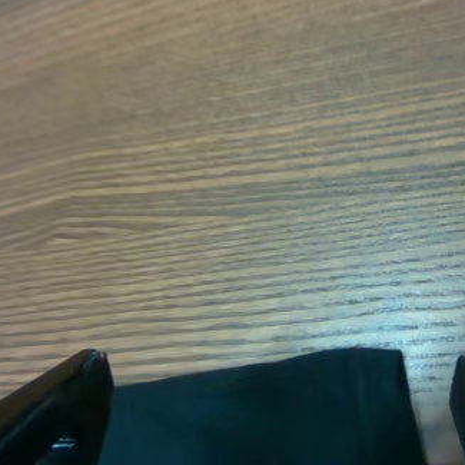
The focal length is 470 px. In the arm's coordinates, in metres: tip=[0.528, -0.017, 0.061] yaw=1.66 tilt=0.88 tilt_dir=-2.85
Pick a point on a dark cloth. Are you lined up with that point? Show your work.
Dark cloth: pixel (315, 408)
Where the gripper would land if it went straight down: (329, 391)
Error right in the image ≈ -0.004 m
Error up in the image ≈ -0.005 m
Image right, in the arm's axes = (cos(yaw), sin(yaw)) = (cos(1.66), sin(1.66)) = (-0.089, 0.996)
Image up, in the arm's axes = (-sin(yaw), cos(yaw)) = (-0.996, -0.089)
Move = error right × image right + error up × image up = -0.004 × (-0.089, 0.996) + (-0.005) × (-0.996, -0.089) = (0.005, -0.004) m
New position = tip + move = (0.528, -0.017) + (0.005, -0.004) = (0.533, -0.021) m
Length of the move = √(0.005² + (-0.004)²) = 0.006 m
Lined up (within 0.02 m)? 0.006 < 0.02, so yes
